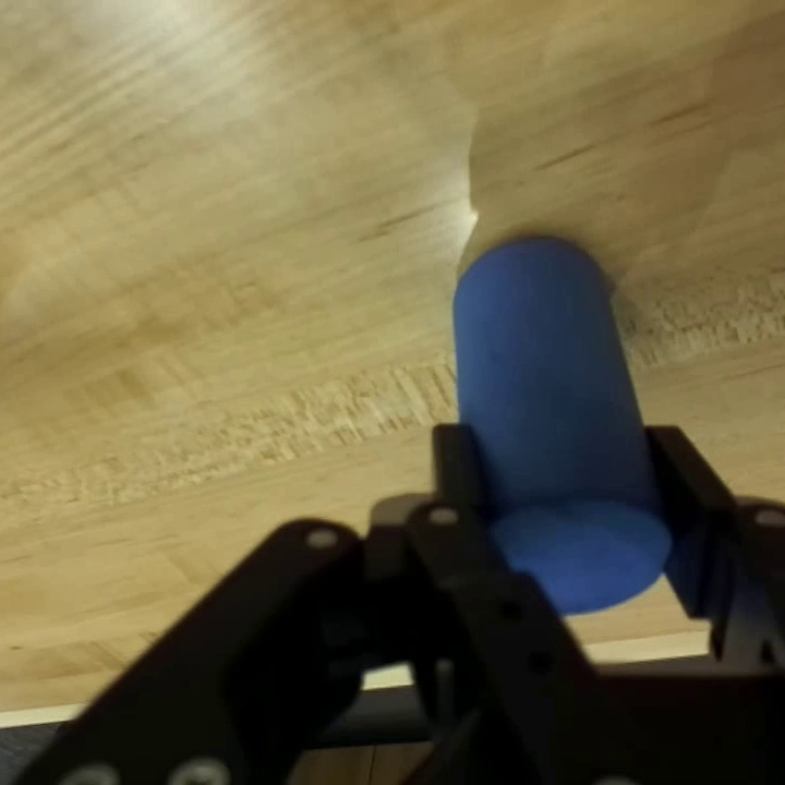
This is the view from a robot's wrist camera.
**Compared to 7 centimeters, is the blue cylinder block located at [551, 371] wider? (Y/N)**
N

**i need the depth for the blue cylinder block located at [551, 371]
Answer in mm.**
157 millimeters

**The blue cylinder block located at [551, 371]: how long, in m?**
0.083 meters

